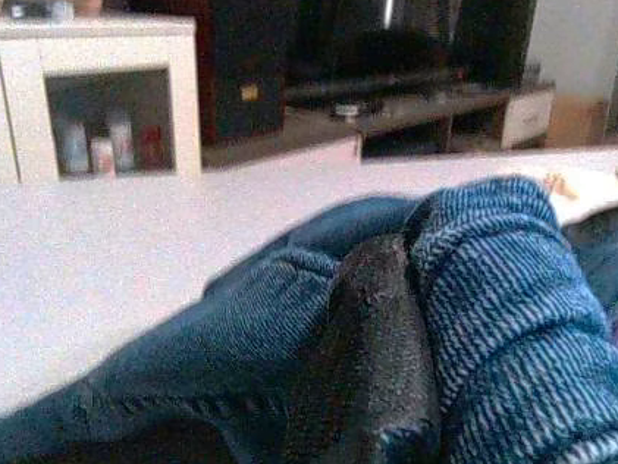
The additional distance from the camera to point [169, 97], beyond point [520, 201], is 40.7 in.
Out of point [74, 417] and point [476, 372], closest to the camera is point [476, 372].
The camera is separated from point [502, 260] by 2.7 in.
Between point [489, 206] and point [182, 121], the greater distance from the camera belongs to point [182, 121].
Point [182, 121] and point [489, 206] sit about 43.8 in from each other.
